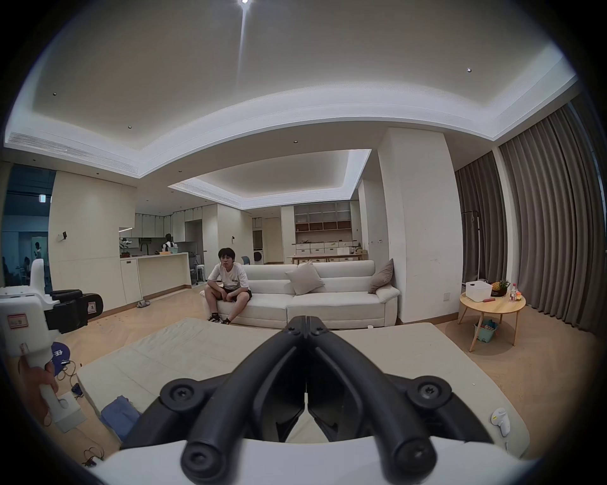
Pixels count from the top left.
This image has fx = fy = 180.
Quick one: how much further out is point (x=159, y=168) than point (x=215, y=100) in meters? 0.57 m
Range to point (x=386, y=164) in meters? 2.00 m
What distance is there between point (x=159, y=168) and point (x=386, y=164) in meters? 3.36 m
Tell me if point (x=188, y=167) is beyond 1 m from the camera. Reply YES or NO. YES
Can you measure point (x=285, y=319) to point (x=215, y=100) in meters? 2.82 m
